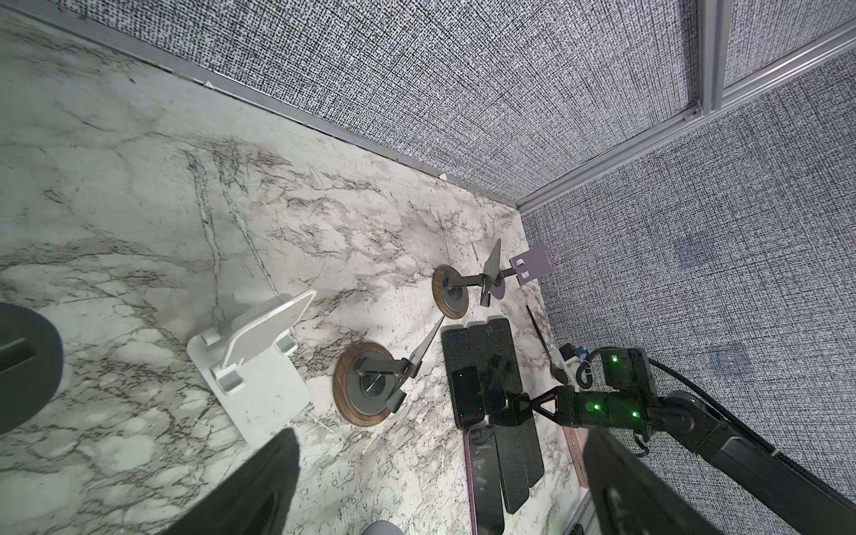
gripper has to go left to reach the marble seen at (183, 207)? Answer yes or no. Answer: yes
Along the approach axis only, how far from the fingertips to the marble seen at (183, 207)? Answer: About 8.9 inches, forward only.
